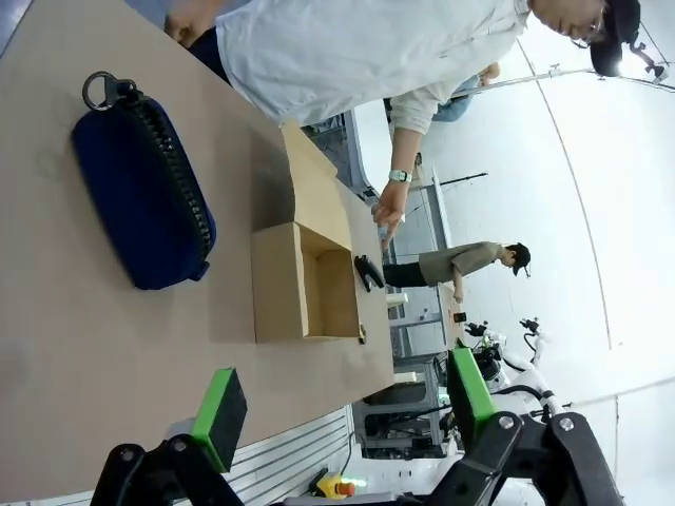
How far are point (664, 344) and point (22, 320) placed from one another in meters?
4.736

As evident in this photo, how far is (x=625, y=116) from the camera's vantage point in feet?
11.490

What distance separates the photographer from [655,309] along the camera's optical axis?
308.5 cm

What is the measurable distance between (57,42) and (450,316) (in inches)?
108.10

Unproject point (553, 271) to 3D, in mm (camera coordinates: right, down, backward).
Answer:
(2342, 141, -3727)

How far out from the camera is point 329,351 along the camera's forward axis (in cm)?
81.0

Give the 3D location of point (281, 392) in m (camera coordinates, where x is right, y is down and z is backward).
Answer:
(-0.096, 0.224, -0.608)

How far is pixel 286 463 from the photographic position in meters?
0.778

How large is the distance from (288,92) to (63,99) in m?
0.538

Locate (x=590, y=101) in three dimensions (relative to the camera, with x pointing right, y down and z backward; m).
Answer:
(3.123, -1.946, -3.742)

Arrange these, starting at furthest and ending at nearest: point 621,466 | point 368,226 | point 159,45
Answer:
point 621,466 → point 368,226 → point 159,45

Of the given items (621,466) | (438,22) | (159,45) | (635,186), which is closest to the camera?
(159,45)

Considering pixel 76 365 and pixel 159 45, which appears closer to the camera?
pixel 76 365

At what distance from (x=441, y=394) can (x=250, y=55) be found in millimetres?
2391

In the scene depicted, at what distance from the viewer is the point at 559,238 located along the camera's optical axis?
147.40 inches

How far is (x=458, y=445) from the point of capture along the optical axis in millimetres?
2447

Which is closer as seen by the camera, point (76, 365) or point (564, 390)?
point (76, 365)

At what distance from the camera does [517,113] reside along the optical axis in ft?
13.708

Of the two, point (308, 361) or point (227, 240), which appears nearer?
point (227, 240)

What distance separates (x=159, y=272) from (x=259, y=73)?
54.6 cm

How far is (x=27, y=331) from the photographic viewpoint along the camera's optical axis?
253 millimetres

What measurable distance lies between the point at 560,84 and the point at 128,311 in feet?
17.145

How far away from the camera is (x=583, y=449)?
78 mm
